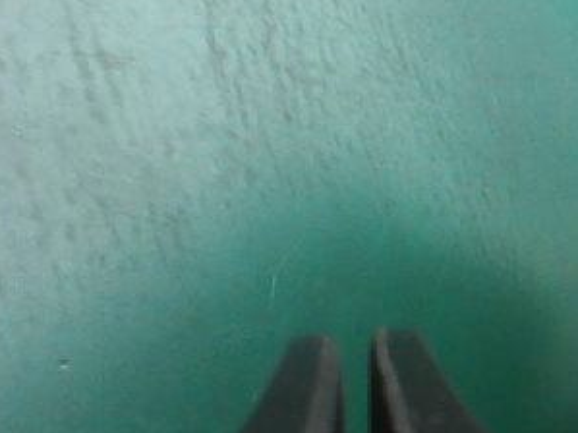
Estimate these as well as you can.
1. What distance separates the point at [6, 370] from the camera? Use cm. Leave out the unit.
23.5
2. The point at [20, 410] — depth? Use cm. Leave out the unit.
23.4
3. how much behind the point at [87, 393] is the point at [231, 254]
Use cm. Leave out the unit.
4.2
